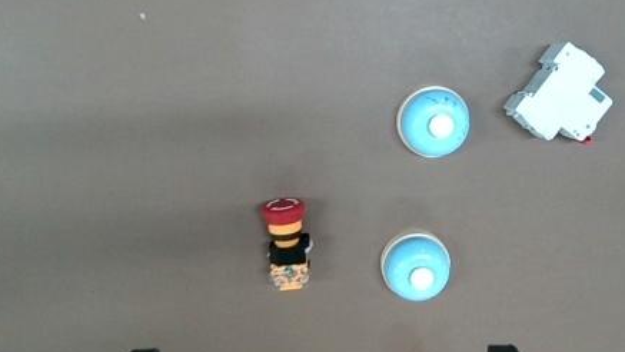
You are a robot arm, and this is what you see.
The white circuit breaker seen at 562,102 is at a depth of 0.475 m.
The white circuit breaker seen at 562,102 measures 0.068 m across.
